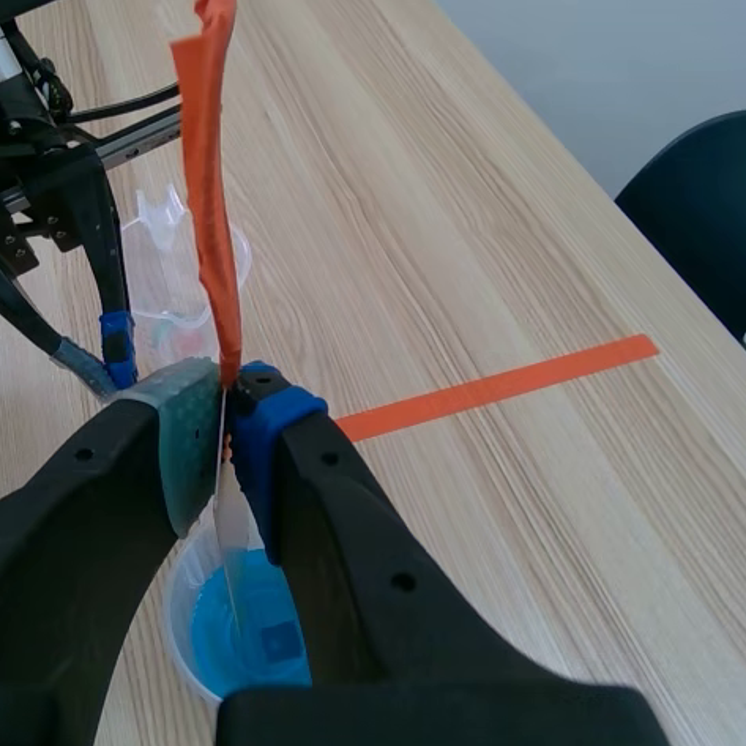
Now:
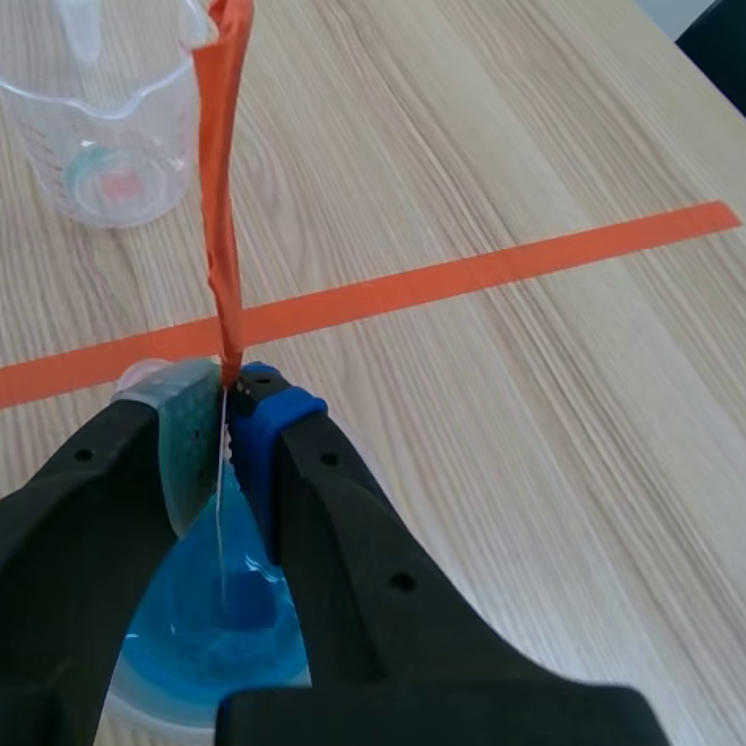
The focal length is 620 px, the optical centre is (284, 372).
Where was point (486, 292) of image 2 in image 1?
[457, 416]
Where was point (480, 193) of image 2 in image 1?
[454, 336]
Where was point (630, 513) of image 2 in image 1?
[560, 582]
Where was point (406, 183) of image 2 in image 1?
[398, 332]
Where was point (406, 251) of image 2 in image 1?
[397, 386]
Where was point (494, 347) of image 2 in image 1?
[462, 458]
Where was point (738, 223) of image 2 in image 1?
[657, 351]
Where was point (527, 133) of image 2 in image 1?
[492, 285]
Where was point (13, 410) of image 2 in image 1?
hidden
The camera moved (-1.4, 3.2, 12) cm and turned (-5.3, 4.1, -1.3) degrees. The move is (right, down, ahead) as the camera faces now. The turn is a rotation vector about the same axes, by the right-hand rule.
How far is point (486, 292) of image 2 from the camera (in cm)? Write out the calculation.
In image 1: (457, 416)
Lens distortion: small
Corrected for the turn = (457, 416) rotated by (5.3, -4.1, 1.3) degrees = (409, 362)
Parallax in x = 409 - 486 = -77 px
Pixels from centre = 409 - 284 = 125 px
Depth = (focal length × move right - pixels from centre × move ahead) / parallax = (620 × (-1.4) - 125 × 12) / (-77) = (-868 - 1500) / (-77) = -2368 / (-77) = 30.8 cm
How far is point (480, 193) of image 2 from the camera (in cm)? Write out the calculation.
In image 1: (454, 336)
Lens distortion: small
Corrected for the turn = (454, 336) rotated by (5.3, -4.1, 1.3) degrees = (410, 282)
Parallax in y = 282 - 193 = 89 px
Pixels from centre = 282 - 372 = -90 px
Depth = (focal length × move down - pixels from centre × move ahead) / parallax = (620 × 3.2 - (-90) × 12) / 89 = (1984 - (-1080)) / 89 = 3064 / 89 = 34.4 cm
